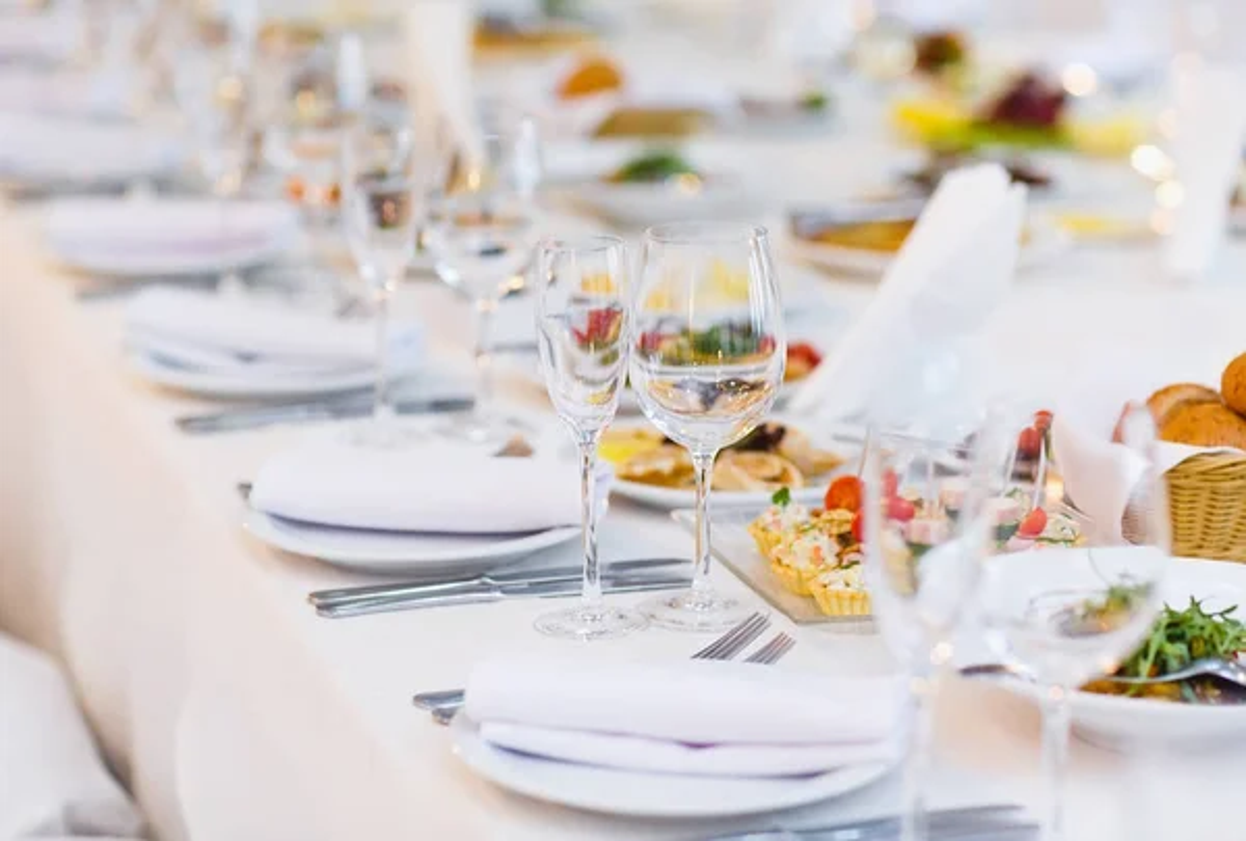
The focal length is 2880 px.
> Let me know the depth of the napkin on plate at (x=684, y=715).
It's 53.9 inches away.
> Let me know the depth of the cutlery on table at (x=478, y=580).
It's 65.3 inches away.
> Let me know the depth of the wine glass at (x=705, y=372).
It's 60.1 inches away.
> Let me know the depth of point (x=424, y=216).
It's 77.8 inches away.
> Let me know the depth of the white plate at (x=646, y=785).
It's 53.3 inches away.
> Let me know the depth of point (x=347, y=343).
It's 84.8 inches away.
